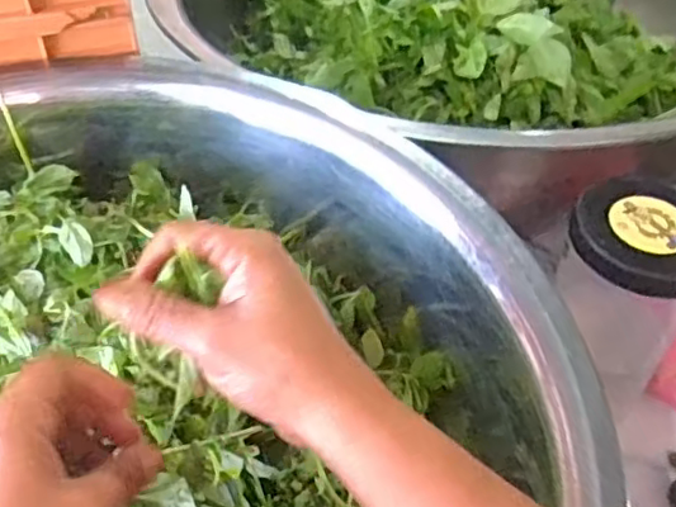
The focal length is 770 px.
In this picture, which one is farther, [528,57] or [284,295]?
[528,57]

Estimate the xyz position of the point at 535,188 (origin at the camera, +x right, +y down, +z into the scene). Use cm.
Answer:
(17.7, -5.8, 70.6)

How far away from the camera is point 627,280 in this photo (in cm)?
47.3

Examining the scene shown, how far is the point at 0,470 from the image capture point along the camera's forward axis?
276mm

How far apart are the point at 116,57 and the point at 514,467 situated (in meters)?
0.397

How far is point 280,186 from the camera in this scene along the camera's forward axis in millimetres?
571

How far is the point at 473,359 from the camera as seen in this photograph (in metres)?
0.496

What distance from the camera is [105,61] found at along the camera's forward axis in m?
0.566

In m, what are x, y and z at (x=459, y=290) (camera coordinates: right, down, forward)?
(0.077, 0.024, 0.500)

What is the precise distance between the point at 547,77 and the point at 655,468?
31.9 centimetres

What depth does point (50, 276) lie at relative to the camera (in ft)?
1.558

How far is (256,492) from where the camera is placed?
0.435 meters

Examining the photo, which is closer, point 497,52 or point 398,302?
point 398,302

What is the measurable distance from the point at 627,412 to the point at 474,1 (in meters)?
0.359

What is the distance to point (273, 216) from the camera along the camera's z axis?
1.946 feet

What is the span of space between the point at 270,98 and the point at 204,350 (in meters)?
0.299

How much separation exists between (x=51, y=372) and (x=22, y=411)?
0.025m

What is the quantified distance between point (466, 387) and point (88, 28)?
1.203 ft

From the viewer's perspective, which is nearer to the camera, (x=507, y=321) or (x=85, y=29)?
(x=507, y=321)

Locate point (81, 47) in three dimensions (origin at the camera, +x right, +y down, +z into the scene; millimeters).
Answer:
(-188, -151, 554)

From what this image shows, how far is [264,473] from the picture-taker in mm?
447

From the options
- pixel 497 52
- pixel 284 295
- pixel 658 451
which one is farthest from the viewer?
pixel 497 52

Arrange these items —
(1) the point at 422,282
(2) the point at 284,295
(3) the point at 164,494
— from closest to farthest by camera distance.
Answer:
(2) the point at 284,295, (3) the point at 164,494, (1) the point at 422,282
